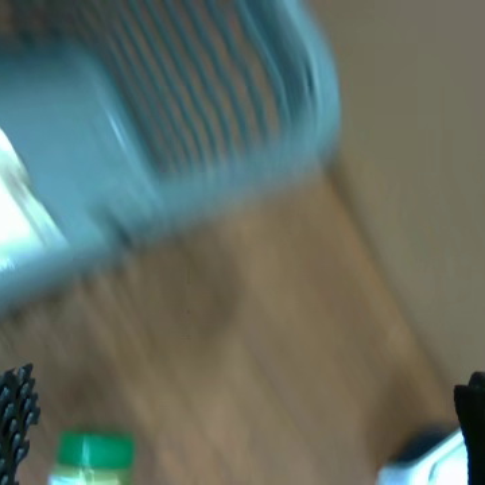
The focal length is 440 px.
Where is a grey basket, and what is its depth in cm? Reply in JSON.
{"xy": [159, 100], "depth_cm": 40.9}
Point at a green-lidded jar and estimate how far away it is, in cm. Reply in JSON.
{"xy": [97, 456], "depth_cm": 36.4}
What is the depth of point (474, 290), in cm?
53.1
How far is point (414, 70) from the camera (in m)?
0.477
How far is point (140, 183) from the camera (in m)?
0.477
